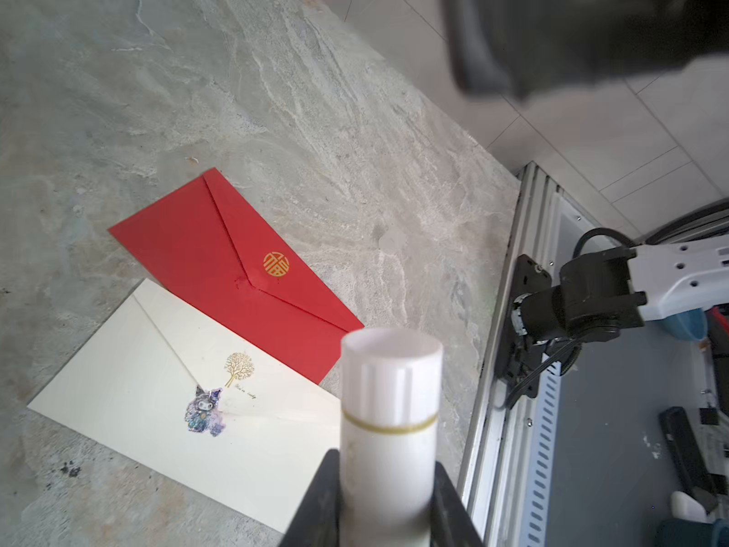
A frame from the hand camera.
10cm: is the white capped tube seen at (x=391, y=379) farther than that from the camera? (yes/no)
no
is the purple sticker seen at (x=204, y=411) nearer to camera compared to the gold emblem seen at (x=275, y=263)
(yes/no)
yes
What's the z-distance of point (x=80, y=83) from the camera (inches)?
About 12.1in.
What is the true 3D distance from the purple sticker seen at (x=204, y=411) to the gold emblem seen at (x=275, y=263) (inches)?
The distance is about 5.5in.
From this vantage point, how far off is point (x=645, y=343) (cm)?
Maybe 56.0cm.
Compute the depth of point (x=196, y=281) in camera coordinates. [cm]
I'd estimate 28.7cm.
